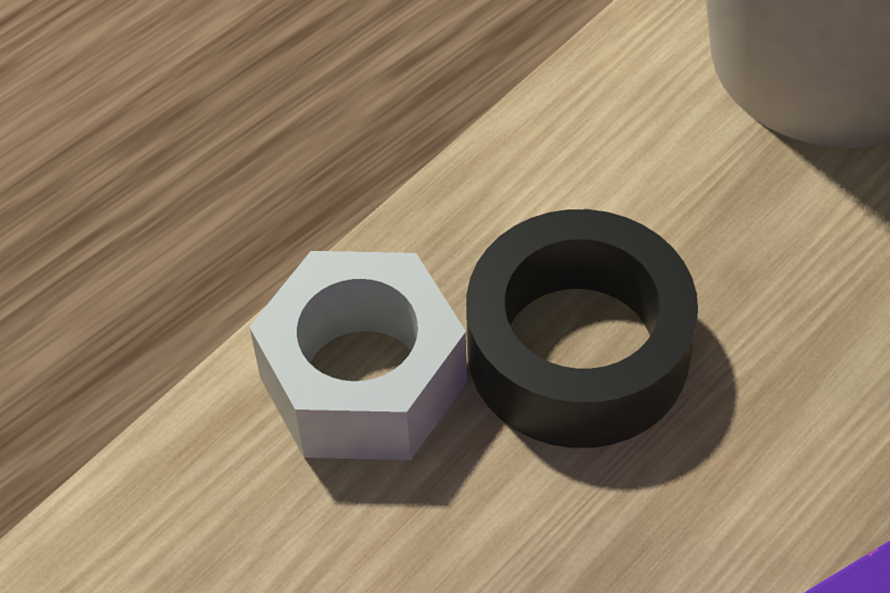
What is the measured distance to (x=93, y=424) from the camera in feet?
1.247

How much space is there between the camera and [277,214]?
1.344 feet

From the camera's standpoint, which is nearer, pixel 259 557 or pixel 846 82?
pixel 259 557

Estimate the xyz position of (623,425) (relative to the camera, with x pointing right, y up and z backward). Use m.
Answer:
(0.037, -0.027, -0.369)

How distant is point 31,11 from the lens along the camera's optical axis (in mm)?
446

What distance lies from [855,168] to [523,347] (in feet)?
0.327

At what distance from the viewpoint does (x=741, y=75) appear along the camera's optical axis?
41.1cm

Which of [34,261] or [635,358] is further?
[34,261]

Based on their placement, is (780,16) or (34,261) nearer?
(780,16)

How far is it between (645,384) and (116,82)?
0.511ft

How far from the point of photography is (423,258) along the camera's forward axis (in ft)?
1.317

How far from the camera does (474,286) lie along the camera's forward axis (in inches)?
14.72

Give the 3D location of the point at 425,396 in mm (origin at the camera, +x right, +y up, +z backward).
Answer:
(-4, -20, -362)

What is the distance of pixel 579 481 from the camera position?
0.370m

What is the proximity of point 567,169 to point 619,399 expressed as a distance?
0.246ft

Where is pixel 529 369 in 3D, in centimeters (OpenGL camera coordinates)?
(1.7, -1.5, -36.2)

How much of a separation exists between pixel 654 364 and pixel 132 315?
0.116m

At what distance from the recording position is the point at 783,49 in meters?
0.388

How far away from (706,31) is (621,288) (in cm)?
8.2

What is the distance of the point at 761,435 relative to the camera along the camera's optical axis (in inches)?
14.74
